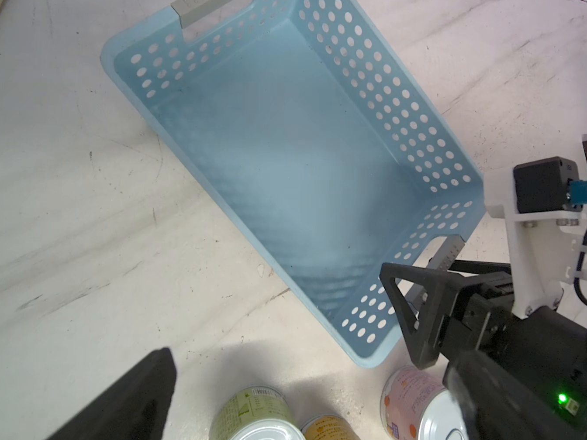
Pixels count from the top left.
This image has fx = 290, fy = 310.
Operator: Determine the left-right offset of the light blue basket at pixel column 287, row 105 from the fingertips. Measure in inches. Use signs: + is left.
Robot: 1.4
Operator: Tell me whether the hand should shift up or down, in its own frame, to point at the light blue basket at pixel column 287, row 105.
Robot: up
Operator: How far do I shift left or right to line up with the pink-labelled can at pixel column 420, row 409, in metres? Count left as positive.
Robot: -0.093
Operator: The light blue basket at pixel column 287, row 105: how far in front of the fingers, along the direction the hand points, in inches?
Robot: 10.7
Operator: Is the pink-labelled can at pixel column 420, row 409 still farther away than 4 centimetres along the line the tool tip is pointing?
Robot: Yes
